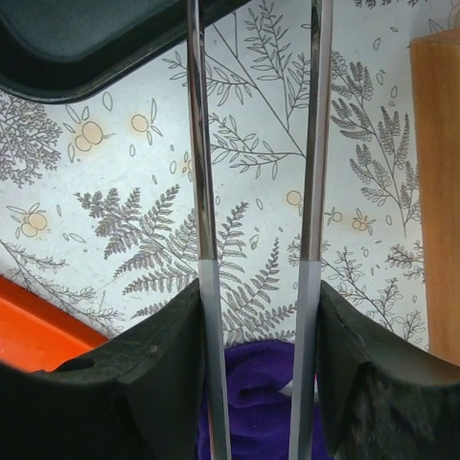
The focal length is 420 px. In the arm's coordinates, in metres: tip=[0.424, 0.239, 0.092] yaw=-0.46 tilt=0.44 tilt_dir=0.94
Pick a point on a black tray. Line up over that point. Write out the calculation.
Black tray: pixel (51, 48)
Going straight down, the gripper lands at: (249, 201)
Offset right in the picture ≈ -0.087 m
Offset up in the picture ≈ 0.077 m
Picture right, in the arm's axes = (cos(yaw), sin(yaw)) = (cos(-0.46), sin(-0.46)) = (0.896, -0.444)
Picture up, in the arm's axes = (-sin(yaw), cos(yaw)) = (0.444, 0.896)
Move = offset right · picture right + offset up · picture up = -0.087 · (0.896, -0.444) + 0.077 · (0.444, 0.896) = (-0.044, 0.108) m
Goal = tip + move = (0.424, 0.239) + (-0.044, 0.108) = (0.380, 0.347) m
Distance to move = √((-0.044)² + 0.108²) = 0.117 m
Already lined up (within 0.02 m)? 0.117 ≥ 0.02, so no
